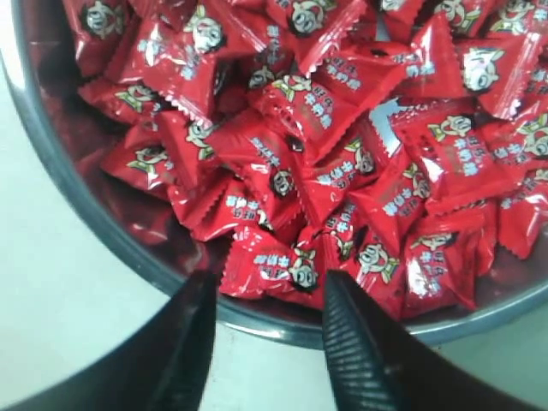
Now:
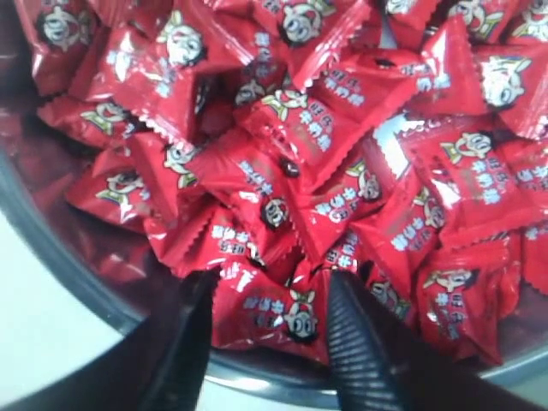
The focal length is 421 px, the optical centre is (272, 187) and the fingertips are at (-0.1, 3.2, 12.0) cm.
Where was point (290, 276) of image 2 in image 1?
[294, 239]
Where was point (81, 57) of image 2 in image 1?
[116, 45]
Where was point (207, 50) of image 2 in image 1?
[227, 39]
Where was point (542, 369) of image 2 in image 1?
[513, 316]
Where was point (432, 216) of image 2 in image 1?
[419, 188]
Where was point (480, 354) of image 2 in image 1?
[459, 303]
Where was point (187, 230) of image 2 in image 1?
[205, 199]
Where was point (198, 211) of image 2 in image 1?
[214, 183]
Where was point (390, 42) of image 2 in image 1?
[383, 35]
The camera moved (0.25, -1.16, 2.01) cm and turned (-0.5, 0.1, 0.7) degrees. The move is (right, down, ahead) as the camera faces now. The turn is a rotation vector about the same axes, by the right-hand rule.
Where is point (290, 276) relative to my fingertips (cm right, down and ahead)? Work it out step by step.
In image 1: (294, 239)
Lens distortion: small
With the camera's turn undone = (294, 239) rotated by (0.5, -0.1, -0.7) degrees = (294, 235)
Disparity in y = 235 - 276 = -41 px
Pixels from centre = 235 - 187 = 48 px
Depth = (focal length * move down - pixels from centre * move ahead) / disparity = (421 * (-1.16) - 48 * 2.01) / (-41) = (-488.36 - 96.48) / (-41) = -584.84 / (-41) = 14.3 cm
Right of the camera = (x - centre x) * depth / focal length = (290 - 272) * 14.3 / 421 = 0.6 cm
Down from the camera = (y - centre y) * depth / focal length = (276 - 187) * 14.3 / 421 = 3.0 cm
From the fingertips = (right, down, depth) - fingertips = (0.6, 3.0, 14.3) - (-0.1, 3.2, 12.0) = (0.7, -0.2, 2.3) cm
Between the fingers? no
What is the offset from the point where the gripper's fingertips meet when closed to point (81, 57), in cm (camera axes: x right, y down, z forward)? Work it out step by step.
In image 1: (116, 45)
Lens distortion: small
With the camera's turn undone = (116, 45) rotated by (0.5, -0.1, -0.7) degrees = (113, 43)
Disparity in x = 113 - 81 = 32 px
Pixels from centre = 113 - 272 = -159 px
Depth = (focal length * move right - pixels from centre * move ahead) / disparity = (421 * 0.25 - (-159) * 2.01) / 32 = (105.25 - (-319.59)) / 32 = 424.84 / 32 = 13.3 cm
Right of the camera = (x - centre x) * depth / focal length = (81 - 272) * 13.3 / 421 = -6.0 cm
Down from the camera = (y - centre y) * depth / focal length = (57 - 187) * 13.3 / 421 = -4.1 cm
From the fingertips = (right, down, depth) - fingertips = (-6.0, -4.1, 13.3) - (-0.1, 3.2, 12.0) = (-5.9, -7.3, 1.3) cm
Between the fingers? no
